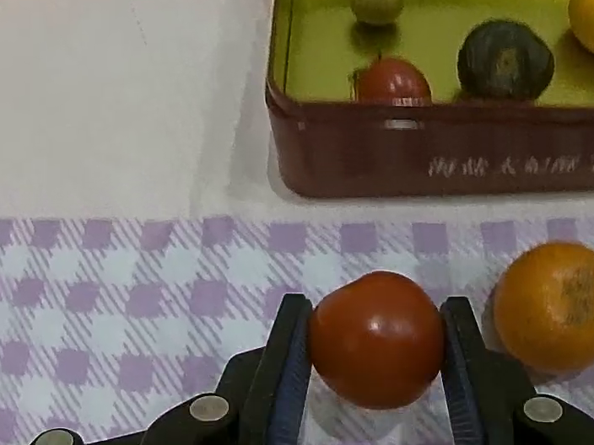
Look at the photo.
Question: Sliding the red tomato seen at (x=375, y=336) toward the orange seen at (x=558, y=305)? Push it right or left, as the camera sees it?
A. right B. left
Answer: A

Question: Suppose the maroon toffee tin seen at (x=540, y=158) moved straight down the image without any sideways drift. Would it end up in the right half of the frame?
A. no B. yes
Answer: B

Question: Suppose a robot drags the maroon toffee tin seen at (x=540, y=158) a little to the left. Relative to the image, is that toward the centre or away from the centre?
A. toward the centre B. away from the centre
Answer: A

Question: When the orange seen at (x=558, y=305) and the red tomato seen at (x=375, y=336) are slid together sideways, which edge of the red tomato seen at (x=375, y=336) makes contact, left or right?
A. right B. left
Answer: A

